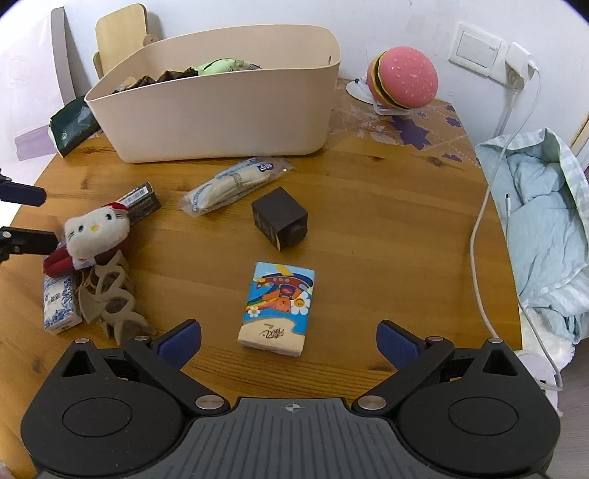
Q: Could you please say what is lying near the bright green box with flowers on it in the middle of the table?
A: The flowered box is mostly blue, not green; a small black box is near it.
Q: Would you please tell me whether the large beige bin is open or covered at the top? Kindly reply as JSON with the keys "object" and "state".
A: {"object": "large beige bin", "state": "open"}
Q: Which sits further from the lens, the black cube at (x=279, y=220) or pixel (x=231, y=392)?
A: The black cube at (x=279, y=220).
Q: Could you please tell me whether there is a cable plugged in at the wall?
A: Yes, a white cable is plugged in at the wall.
